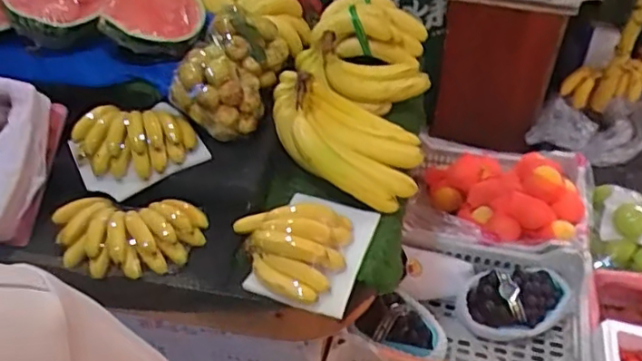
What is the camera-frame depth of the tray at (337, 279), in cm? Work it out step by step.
Edges: (330, 201), (290, 305)
Physical size across the view ≈ 17.2 cm
Apparent size = √((330 - 290)² + (305 - 201)²) = 111 px
Focal length ≈ 590 px
Distance = focal length · physical size / apparent size = 590 · 17.2 / 111 = 91.4 cm
